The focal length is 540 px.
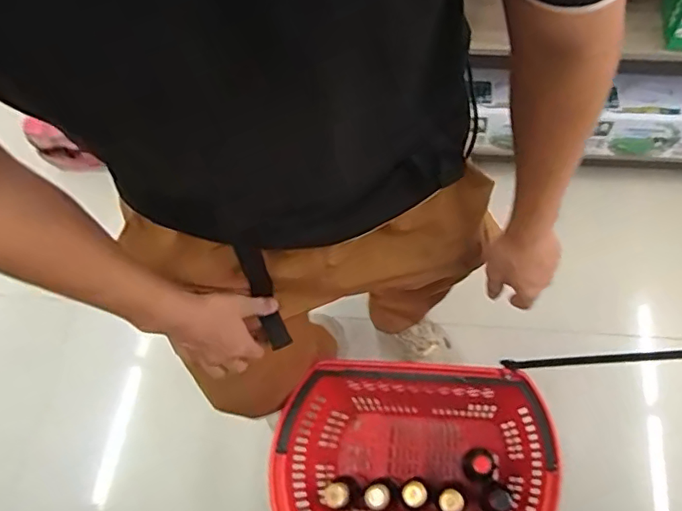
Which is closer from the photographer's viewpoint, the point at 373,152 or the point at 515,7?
the point at 515,7

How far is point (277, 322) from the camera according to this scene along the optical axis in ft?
2.27

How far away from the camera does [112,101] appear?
33.0 cm

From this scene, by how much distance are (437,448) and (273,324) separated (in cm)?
66.1

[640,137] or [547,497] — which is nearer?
[547,497]

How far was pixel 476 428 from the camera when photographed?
3.731 feet

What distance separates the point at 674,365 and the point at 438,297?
0.62 m

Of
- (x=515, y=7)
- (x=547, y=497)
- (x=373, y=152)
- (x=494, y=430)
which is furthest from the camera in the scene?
(x=494, y=430)

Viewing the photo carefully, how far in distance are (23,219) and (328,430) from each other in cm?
81.5

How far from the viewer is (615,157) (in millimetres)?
1212

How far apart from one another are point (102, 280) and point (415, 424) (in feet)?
2.89

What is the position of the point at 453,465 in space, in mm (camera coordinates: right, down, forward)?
(250, 455, 1146)

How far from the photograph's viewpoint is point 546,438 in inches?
33.34

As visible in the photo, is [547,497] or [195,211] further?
[547,497]

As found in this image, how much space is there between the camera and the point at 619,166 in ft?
4.24

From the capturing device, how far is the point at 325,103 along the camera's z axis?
0.32 meters

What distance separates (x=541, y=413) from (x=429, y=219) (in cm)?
48.2

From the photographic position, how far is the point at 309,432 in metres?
1.03

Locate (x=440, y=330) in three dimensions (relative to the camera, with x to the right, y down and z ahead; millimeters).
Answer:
(242, 179, 1263)

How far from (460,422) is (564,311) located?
37.6cm

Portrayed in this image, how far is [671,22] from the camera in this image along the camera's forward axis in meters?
0.86

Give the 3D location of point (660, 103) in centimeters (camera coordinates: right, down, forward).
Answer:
(70.4, -33.5, 109.1)

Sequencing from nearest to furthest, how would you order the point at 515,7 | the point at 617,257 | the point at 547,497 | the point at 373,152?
the point at 515,7, the point at 373,152, the point at 547,497, the point at 617,257
